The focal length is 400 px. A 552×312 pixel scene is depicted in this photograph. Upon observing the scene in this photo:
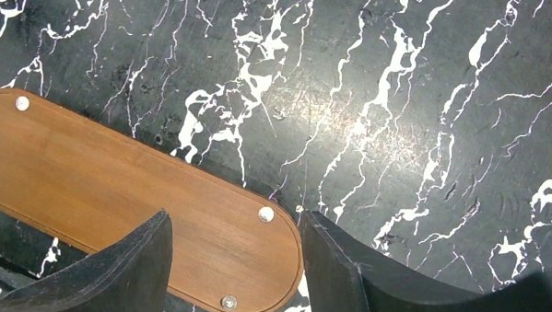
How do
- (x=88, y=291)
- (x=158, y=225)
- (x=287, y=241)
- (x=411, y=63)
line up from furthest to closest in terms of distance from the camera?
1. (x=411, y=63)
2. (x=287, y=241)
3. (x=158, y=225)
4. (x=88, y=291)

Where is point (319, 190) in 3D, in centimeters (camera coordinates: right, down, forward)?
(3.5, 2.8, 33.4)

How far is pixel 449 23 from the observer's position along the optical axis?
33.0cm

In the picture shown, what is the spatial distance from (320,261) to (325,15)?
0.262 metres

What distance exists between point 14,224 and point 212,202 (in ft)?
0.624

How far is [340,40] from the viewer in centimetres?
33.1

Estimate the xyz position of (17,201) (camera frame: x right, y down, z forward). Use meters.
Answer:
(-0.214, 0.037, 0.310)

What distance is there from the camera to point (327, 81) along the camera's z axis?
33.2 centimetres

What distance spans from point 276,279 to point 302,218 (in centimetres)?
5.5

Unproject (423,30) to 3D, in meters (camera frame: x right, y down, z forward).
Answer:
(0.116, -0.099, 0.330)

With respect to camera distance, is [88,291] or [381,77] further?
[381,77]

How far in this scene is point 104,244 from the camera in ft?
1.017

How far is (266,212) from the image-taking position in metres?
0.307

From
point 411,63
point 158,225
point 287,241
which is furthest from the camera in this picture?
point 411,63

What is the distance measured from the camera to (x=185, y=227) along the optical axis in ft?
1.013

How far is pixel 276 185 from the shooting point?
13.15 inches

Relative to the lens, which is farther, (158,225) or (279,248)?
(279,248)

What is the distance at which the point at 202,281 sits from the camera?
31.0 centimetres

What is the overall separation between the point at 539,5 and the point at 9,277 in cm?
50.1

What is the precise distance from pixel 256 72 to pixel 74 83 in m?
0.159

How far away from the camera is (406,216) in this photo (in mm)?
333

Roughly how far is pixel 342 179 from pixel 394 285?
260mm

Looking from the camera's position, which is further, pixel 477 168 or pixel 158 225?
pixel 477 168
